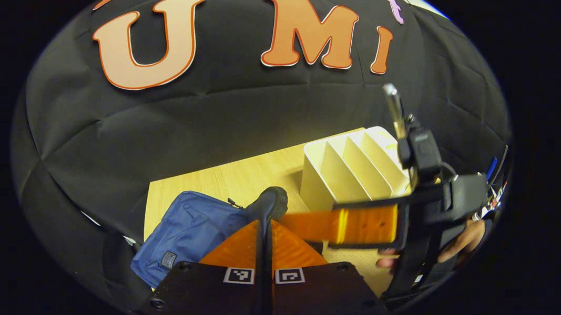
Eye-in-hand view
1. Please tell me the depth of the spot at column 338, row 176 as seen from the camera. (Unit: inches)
18.6 inches
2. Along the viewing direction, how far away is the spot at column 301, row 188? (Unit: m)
0.526 metres
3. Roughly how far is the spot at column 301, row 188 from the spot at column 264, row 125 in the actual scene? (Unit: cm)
28.0 centimetres
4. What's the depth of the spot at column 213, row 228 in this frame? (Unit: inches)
13.0 inches
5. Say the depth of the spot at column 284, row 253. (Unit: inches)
3.4 inches
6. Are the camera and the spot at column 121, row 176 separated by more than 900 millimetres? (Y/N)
N
